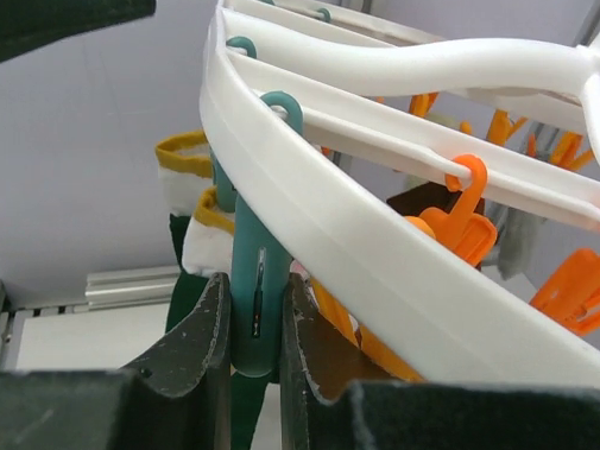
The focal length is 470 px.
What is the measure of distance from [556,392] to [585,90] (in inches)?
8.69

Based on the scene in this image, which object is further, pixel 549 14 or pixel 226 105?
pixel 549 14

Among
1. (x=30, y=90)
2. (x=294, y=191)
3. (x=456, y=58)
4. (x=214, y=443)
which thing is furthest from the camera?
(x=30, y=90)

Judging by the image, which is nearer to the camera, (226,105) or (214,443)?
(214,443)

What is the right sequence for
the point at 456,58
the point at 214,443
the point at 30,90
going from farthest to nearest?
the point at 30,90 → the point at 456,58 → the point at 214,443

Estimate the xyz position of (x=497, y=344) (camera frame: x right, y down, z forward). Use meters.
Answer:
(0.033, 0.020, 0.079)

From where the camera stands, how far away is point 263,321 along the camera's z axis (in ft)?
0.407

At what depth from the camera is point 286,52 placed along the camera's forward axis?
186 millimetres

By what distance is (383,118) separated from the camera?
134mm

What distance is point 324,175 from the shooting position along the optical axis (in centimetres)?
9.1

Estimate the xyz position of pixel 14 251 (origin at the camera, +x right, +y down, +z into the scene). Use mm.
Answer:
(-360, 33, 564)

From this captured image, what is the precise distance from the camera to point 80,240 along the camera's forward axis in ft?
1.914

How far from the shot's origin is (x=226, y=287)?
12.6 centimetres

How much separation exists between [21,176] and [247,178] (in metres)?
0.502

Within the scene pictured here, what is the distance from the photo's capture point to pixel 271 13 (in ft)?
0.697

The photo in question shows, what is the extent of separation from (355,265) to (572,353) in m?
0.037

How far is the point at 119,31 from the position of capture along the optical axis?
1.430ft

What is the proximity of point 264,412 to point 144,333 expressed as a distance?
0.570 feet

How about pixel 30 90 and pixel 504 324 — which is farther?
pixel 30 90

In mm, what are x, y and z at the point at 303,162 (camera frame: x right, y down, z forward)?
(1, -13, 95)

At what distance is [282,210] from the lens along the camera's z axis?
97 millimetres

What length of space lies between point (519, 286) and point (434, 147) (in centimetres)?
64.9

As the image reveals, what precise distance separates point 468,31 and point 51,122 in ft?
1.555
